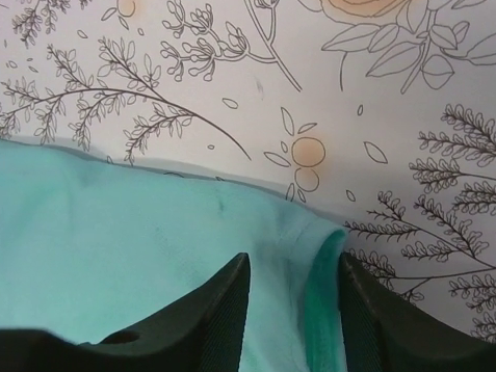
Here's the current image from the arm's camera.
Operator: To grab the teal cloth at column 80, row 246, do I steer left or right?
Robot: Left.
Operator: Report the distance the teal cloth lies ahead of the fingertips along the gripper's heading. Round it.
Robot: 4 centimetres.
